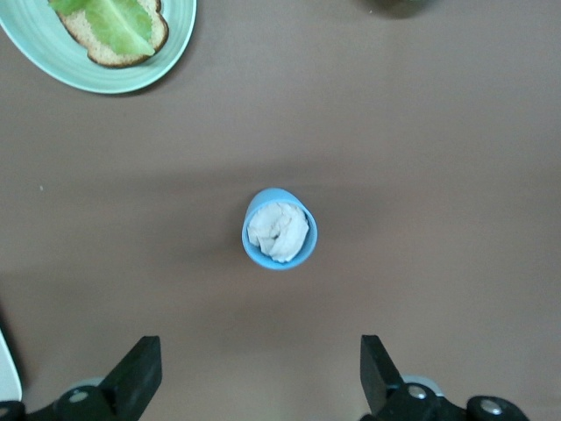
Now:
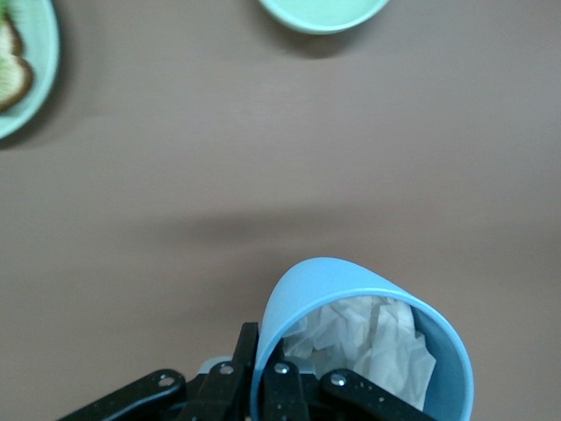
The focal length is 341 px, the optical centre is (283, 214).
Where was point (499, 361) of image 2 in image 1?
[513, 267]
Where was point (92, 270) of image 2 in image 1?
[208, 196]
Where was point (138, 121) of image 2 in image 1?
[250, 71]
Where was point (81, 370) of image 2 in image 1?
[197, 276]
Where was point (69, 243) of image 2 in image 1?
[191, 174]
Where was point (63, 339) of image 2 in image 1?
[184, 252]
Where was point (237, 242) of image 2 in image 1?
[324, 173]
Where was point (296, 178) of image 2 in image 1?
[374, 121]
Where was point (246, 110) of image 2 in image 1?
[339, 62]
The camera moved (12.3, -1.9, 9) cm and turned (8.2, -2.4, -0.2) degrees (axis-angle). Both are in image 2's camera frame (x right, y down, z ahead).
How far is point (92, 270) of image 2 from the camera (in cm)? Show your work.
Same point in image 1: (208, 196)
Lens distortion: small
Without the rotation = (208, 196) rotated by (-8.2, 2.4, 0.2) degrees = (223, 245)
Disparity in x = 223 − 92 = 131 px
Pixels from centre = 223 − 283 = -60 px
Depth = (focal length × move right − pixels from centre × move ahead) ÷ disparity = (341 × 12.3 − (-60) × 9) ÷ 131 = (4194.3 − (-540)) ÷ 131 = 4734.3 ÷ 131 = 36.1 cm
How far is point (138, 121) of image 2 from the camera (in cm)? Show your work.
Same point in image 1: (250, 71)
Lens distortion: small
Without the rotation = (250, 71) rotated by (-8.2, 2.4, 0.2) degrees = (266, 126)
Disparity in x = 266 − 138 = 128 px
Pixels from centre = 266 − 283 = -17 px
Depth = (focal length × move right − pixels from centre × move ahead) ÷ disparity = (341 × 12.3 − (-17) × 9) ÷ 128 = (4194.3 − (-153)) ÷ 128 = 4347.3 ÷ 128 = 34.0 cm
